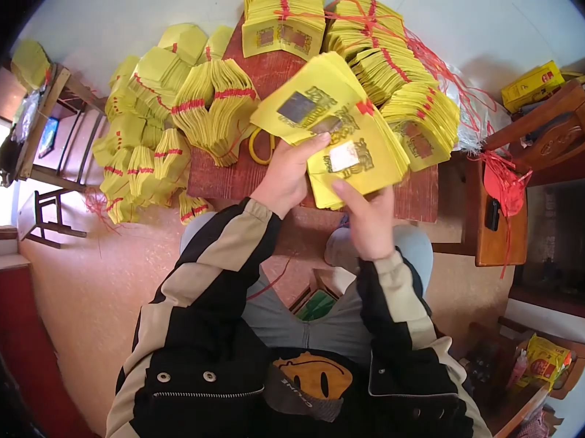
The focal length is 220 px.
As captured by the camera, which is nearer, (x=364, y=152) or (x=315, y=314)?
(x=364, y=152)

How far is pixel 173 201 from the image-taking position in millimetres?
912

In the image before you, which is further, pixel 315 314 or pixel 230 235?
pixel 315 314

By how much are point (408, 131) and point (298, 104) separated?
0.311m

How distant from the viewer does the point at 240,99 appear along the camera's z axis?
1.099 ft

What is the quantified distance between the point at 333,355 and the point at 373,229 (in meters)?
0.269

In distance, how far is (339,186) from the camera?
11.46 inches

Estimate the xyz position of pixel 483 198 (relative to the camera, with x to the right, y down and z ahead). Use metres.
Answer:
(0.645, -0.071, 0.554)

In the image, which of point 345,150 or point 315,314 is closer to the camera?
point 345,150

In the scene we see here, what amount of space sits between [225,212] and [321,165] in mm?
158

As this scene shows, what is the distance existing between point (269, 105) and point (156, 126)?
2.853 ft

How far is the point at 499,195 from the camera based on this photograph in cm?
53.1

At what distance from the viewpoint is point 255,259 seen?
34.1 centimetres

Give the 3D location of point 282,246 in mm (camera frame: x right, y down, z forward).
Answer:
(-42, 110, 904)

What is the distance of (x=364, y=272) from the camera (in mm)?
327

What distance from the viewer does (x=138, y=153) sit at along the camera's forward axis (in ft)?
2.111

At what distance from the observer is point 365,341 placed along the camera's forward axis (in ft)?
1.328

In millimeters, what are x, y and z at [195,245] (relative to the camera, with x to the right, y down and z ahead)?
(-145, 40, 310)

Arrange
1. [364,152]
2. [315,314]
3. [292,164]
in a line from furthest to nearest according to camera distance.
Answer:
[315,314]
[292,164]
[364,152]

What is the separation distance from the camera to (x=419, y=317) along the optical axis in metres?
0.286

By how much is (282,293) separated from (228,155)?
0.681m

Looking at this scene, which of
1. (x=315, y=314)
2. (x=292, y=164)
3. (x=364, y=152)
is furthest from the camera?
(x=315, y=314)

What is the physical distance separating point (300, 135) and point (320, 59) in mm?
127
